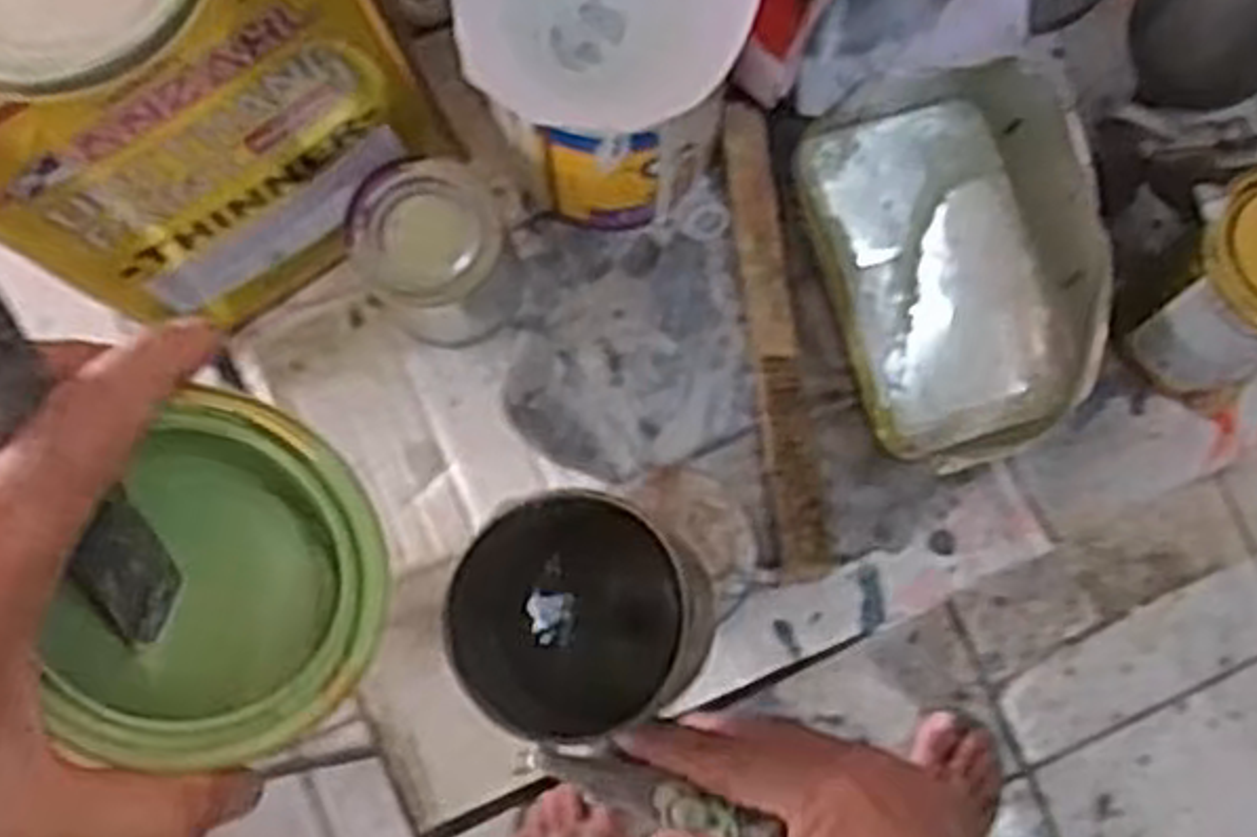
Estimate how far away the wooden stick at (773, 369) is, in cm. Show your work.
Endpoints: (737, 102), (807, 578)
Physical size ≈ 22.7 cm
Size in pixels = √((807 - 737)² + (578 - 102)²) = 481 px
Focal length ≈ 1450 px
Distance from the camera = focal length · physical size / size in pixels = 1450 · 22.7 / 481 = 68.4 cm
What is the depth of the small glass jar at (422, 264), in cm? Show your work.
Endpoints: (434, 157), (434, 346)
Physical size ≈ 8.5 cm
Size in pixels = 346 - 157 = 189 px
Distance from the camera = focal length · physical size / size in pixels = 1450 · 8.5 / 189 = 65.2 cm
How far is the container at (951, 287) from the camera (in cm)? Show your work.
Endpoints: (909, 78), (1020, 446)
Physical size ≈ 17.9 cm
Size in pixels = √((1020 - 909)² + (446 - 78)²) = 384 px
Distance from the camera = focal length · physical size / size in pixels = 1450 · 17.9 / 384 = 67.6 cm
